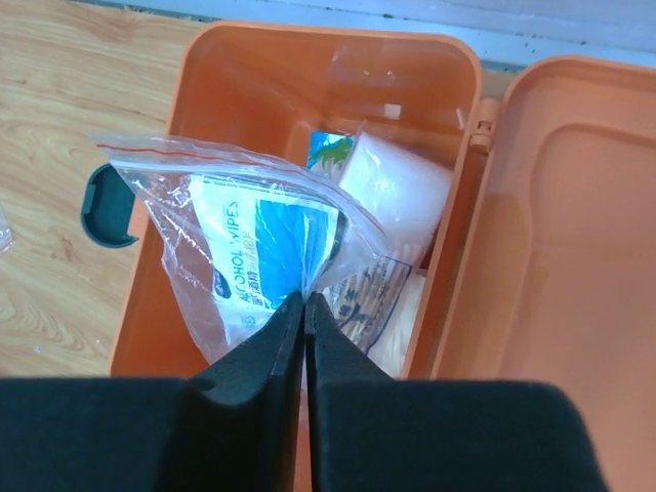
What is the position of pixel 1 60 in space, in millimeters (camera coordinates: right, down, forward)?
(-367, -208, 484)

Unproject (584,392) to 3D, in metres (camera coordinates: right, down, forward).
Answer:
(0.114, 0.065, 0.195)

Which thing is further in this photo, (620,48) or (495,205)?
(620,48)

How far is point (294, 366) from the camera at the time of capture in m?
0.089

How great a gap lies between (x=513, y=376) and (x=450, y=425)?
18.6 cm

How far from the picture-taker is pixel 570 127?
189 mm

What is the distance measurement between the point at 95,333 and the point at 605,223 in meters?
0.413

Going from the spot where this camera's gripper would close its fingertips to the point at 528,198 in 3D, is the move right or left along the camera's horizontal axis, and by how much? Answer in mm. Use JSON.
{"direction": "right", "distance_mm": 94}

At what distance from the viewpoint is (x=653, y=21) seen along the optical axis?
27.0cm

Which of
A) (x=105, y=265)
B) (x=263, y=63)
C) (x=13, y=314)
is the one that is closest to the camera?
(x=263, y=63)

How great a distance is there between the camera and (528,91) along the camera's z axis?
18.4 centimetres

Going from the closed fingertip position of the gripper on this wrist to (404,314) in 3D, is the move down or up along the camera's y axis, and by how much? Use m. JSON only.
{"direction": "down", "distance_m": 0.023}

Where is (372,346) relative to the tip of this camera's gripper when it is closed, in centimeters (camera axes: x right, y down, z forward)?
(3.5, 4.3, 12.2)

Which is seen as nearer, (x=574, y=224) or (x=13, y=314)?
(x=574, y=224)

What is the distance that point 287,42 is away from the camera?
22.5cm

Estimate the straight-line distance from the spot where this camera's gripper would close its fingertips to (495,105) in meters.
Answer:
0.108

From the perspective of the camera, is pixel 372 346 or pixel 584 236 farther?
pixel 372 346

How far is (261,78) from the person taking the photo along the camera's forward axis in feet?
0.901

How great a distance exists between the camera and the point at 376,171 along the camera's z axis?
0.267 m

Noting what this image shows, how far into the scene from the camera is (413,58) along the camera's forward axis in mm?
208

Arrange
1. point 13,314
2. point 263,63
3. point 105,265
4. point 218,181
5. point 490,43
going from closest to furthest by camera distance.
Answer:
point 218,181 < point 263,63 < point 490,43 < point 105,265 < point 13,314

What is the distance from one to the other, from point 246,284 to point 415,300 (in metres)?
0.147

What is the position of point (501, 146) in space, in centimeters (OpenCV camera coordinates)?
(7.3, -4.2, 18.4)

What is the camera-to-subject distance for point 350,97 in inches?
11.40

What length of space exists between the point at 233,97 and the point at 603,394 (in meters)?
0.250

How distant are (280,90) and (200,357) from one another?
0.187 metres
